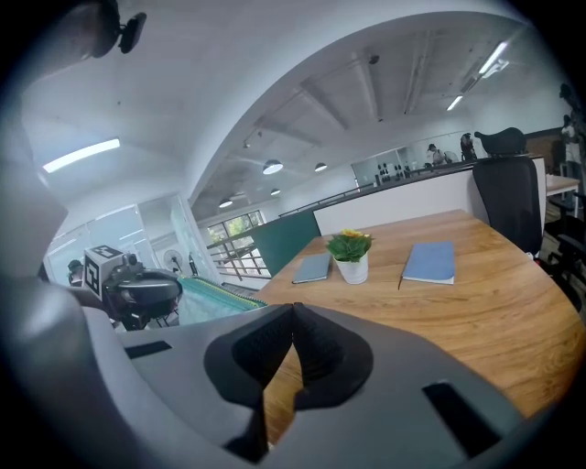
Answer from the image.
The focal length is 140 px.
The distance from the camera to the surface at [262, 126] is 300.2 cm.
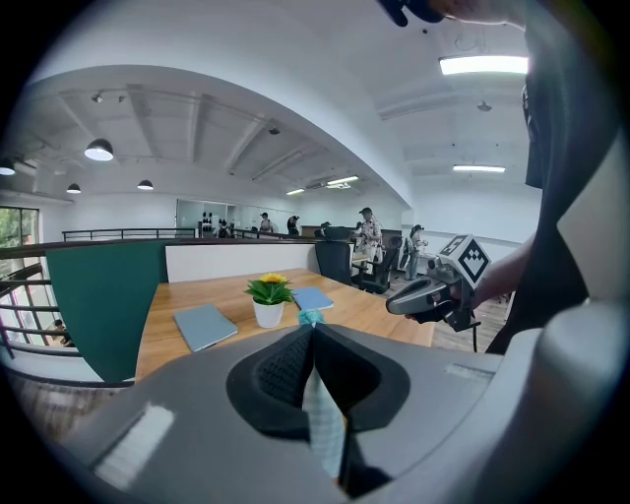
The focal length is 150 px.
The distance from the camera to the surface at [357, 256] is 245.2 cm.
